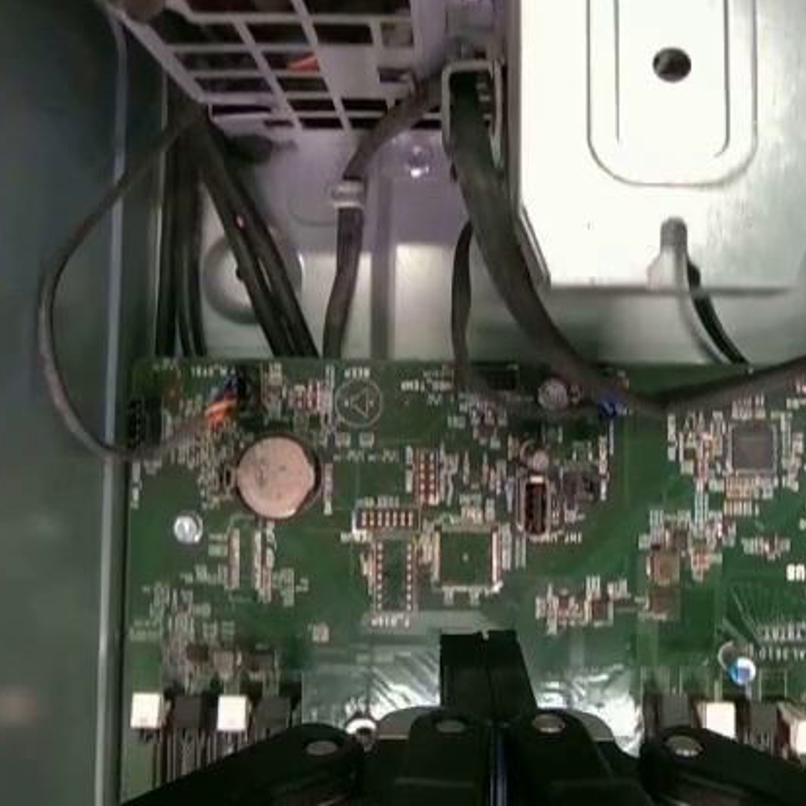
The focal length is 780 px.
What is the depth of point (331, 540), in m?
0.200
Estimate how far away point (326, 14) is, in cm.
14.4
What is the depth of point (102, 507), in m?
0.193
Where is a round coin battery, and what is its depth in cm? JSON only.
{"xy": [277, 476], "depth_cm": 19.5}
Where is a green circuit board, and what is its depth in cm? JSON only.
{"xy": [734, 534], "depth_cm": 19.9}
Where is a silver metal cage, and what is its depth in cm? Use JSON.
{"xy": [672, 88], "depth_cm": 12.2}
